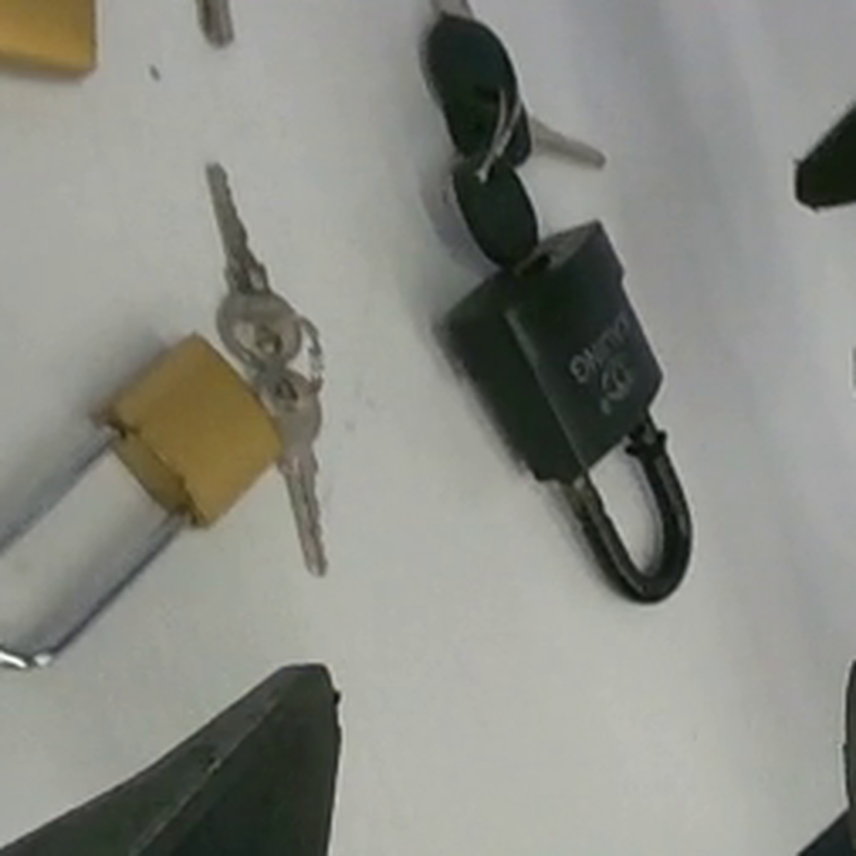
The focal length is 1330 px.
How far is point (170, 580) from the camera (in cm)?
25.7
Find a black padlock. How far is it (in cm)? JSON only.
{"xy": [546, 340], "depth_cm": 31.9}
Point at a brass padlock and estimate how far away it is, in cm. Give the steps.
Pixel: (187, 424)
Edge pixels: (64, 466), (152, 559)
Span in the image = sqrt((152 - 64)**2 + (559 - 466)**2) = 128 px
Real span ~ 2.4 cm
Distance = focal length * real span / span in the image = 1330 * 2.4 / 128 = 24.9 cm
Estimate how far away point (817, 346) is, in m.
0.476
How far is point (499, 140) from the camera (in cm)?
33.1
